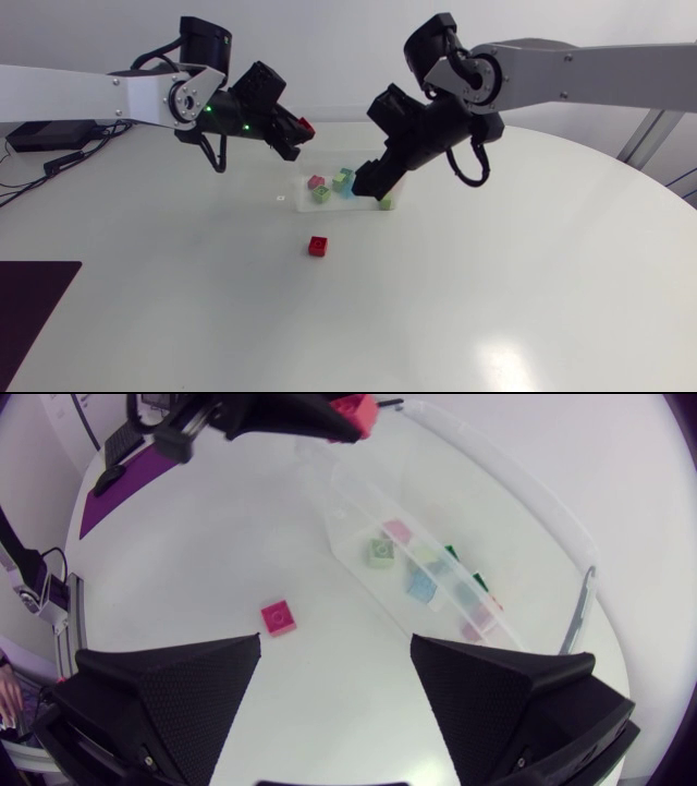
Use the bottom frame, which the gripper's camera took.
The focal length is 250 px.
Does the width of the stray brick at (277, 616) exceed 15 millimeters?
Yes
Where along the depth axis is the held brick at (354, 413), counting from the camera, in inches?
5.0 inches, roughly.
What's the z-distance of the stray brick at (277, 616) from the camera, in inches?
About 10.9 inches.
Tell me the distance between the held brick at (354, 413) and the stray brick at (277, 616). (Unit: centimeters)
About 22.2 centimeters.
